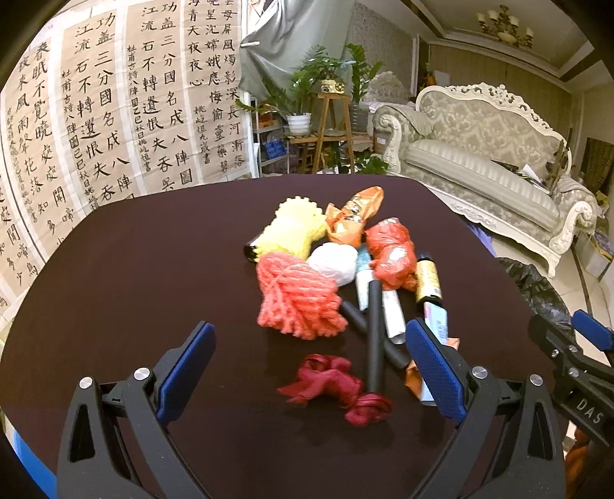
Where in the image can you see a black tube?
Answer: [373, 337]
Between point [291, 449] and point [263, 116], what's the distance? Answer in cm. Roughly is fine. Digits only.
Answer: 165
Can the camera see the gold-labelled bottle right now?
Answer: Yes
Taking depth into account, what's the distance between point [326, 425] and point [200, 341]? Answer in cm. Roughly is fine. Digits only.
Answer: 10
